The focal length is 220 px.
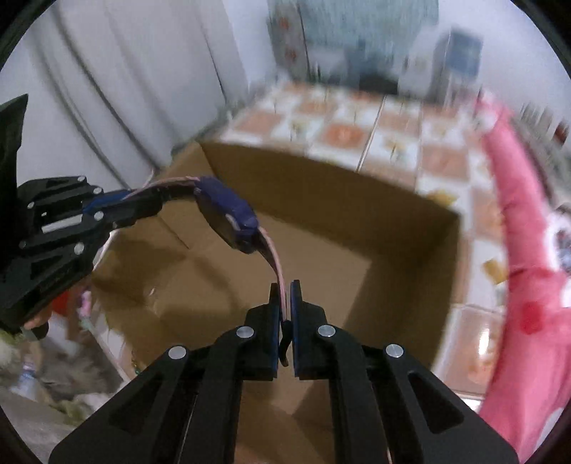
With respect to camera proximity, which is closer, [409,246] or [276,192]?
[409,246]

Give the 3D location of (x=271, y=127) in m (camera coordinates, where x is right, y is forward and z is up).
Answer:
(-0.022, 0.444, 0.239)

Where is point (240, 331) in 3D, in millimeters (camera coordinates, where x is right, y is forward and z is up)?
(-15, 77, -36)

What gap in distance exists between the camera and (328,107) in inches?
18.04

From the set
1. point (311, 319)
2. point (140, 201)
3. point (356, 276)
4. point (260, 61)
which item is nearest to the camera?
point (311, 319)

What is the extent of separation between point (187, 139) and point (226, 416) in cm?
161.3

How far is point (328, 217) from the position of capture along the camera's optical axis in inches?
10.62

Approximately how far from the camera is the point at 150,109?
98.0 centimetres

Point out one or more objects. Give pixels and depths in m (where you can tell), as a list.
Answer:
- box (321, 200): 0.252 m
- wristwatch (228, 214)
- flower-patterned tiled floor (343, 132): 0.397 m

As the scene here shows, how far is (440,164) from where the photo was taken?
301 millimetres

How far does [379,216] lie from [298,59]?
5.903 feet

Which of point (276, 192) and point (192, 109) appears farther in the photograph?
point (192, 109)

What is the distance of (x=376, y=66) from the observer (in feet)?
3.97

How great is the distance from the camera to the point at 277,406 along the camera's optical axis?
0.19 meters

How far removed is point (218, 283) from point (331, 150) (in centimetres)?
29.7

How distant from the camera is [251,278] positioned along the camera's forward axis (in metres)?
0.28

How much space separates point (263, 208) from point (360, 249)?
153 mm

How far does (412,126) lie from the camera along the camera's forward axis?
375 mm
